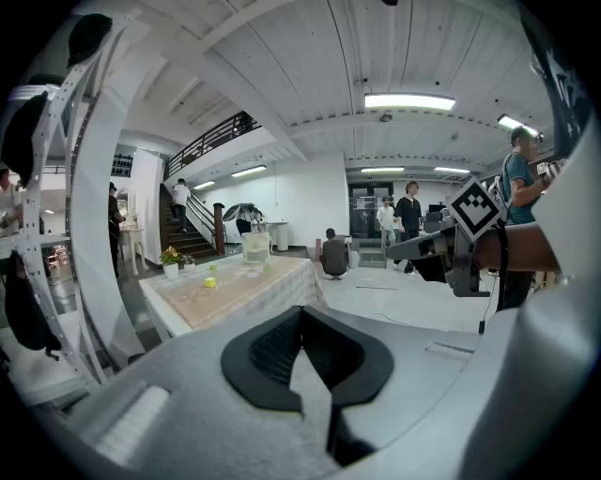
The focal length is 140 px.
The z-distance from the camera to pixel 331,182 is 3.421 m.
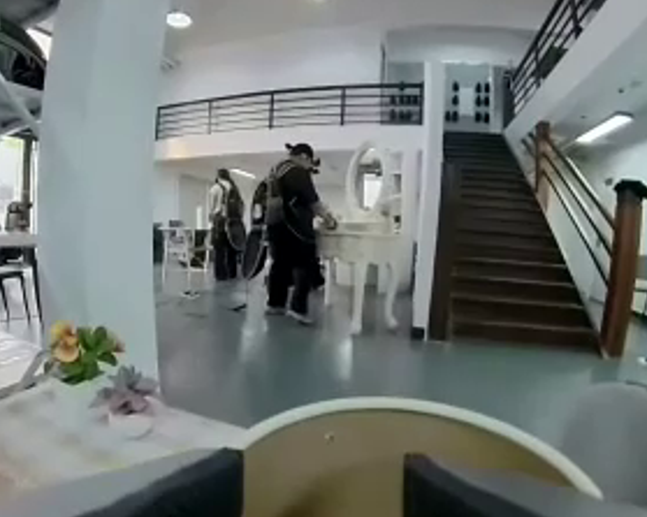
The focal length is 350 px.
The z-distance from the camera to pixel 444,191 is 2.389 m.
